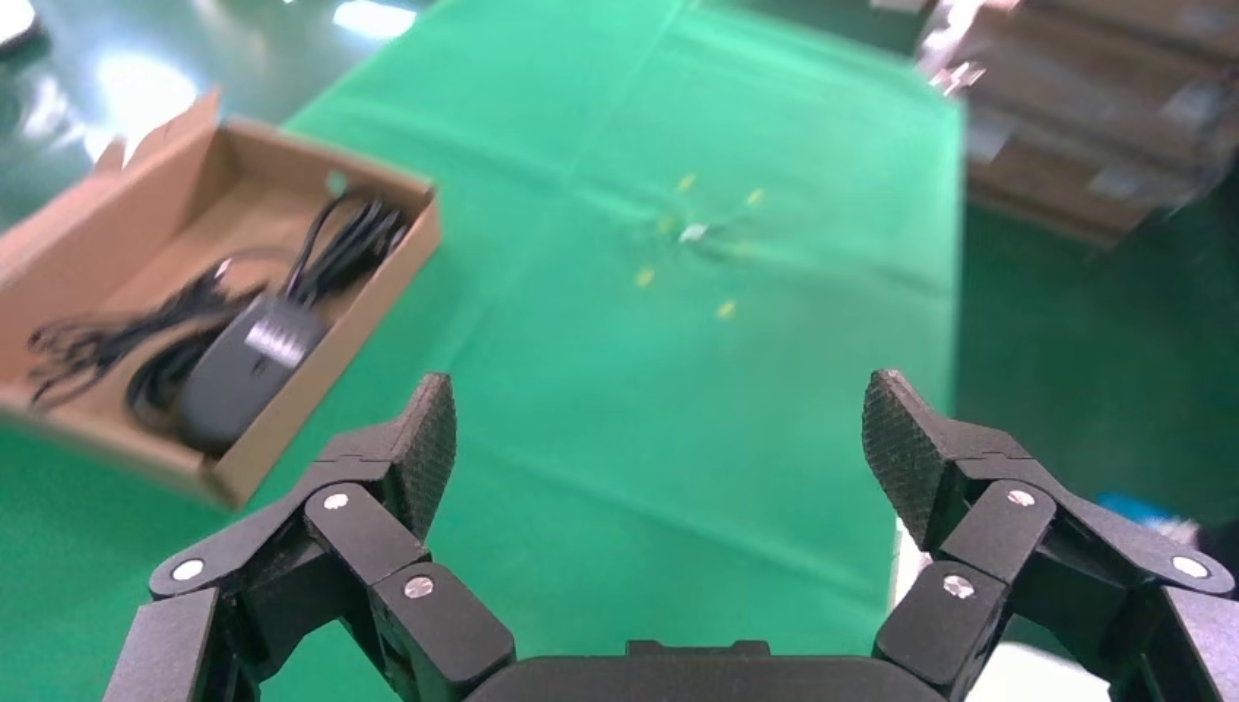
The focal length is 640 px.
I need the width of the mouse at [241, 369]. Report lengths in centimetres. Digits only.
4.5

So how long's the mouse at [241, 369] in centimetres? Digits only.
9.5

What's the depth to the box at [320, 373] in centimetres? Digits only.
38.6

